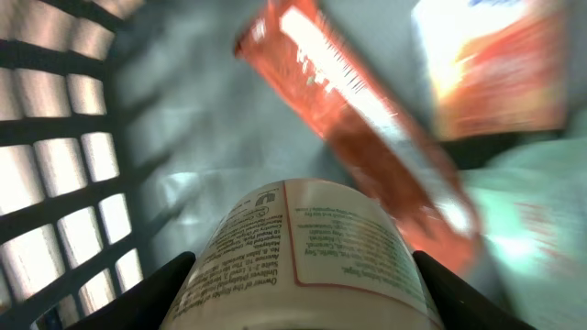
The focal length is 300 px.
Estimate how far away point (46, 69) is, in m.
0.13
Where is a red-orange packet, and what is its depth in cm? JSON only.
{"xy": [290, 45], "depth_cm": 14.9}
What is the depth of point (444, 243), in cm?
16.6
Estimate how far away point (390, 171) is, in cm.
15.9
